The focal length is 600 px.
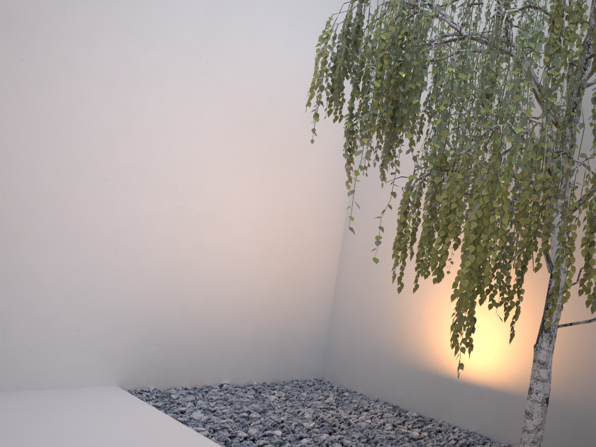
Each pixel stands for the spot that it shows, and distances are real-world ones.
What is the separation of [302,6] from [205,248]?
187cm

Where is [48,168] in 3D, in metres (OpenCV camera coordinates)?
(-1.30, -0.29, 3.78)

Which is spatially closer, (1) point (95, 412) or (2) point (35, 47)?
(1) point (95, 412)

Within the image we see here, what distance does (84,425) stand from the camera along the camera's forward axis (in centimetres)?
315

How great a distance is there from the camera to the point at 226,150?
14.1 ft

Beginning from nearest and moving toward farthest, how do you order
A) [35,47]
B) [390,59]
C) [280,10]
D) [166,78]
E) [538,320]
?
[390,59]
[538,320]
[35,47]
[166,78]
[280,10]

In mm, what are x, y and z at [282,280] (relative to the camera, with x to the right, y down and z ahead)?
(-95, 424, 4581)

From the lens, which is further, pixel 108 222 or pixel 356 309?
pixel 356 309

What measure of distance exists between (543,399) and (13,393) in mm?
2802

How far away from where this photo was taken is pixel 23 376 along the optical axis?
3747 mm

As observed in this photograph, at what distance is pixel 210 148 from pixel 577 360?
8.93 ft

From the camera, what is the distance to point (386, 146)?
2.61 metres

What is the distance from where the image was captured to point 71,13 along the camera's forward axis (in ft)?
12.5

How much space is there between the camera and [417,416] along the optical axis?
12.5ft

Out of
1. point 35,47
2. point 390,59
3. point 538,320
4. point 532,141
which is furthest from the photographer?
point 35,47

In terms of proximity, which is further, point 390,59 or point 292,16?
point 292,16

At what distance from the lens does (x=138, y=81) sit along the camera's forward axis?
158 inches

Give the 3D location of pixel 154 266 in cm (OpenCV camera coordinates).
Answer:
(-84, 27, 409)

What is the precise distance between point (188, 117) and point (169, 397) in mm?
1738

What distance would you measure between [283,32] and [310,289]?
188 cm

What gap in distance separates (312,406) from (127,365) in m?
1.14

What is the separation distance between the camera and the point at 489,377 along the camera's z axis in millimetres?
3429

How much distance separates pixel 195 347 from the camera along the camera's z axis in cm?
425
